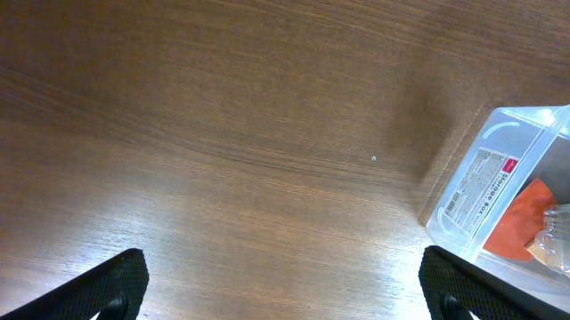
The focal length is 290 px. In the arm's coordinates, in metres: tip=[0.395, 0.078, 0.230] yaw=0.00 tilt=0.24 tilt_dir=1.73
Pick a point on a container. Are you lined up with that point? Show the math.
Container: pixel (517, 152)
Spot straight below the gripper: (293, 145)
Offset right in the image ≈ 0.193 m
Offset up in the image ≈ 0.010 m (as if seen from straight overhead; perspective puts the point's pixel below the landing spot)
Image right, in the arm's axes = (cos(yaw), sin(yaw)) = (cos(0.00), sin(0.00)) = (1.000, 0.000)
Image up, in the arm's axes = (-sin(yaw), cos(yaw)) = (0.000, 1.000)
Move = offset right × image right + offset up × image up = 0.193 × (1.000, 0.000) + 0.010 × (0.000, 1.000) = (0.193, 0.010) m
New position = tip + move = (0.395, 0.078) + (0.193, 0.010) = (0.588, 0.088) m
Length of the move = √(0.193² + 0.010²) = 0.193 m
Lined up (within 0.02 m)? 0.193 ≥ 0.02, so no
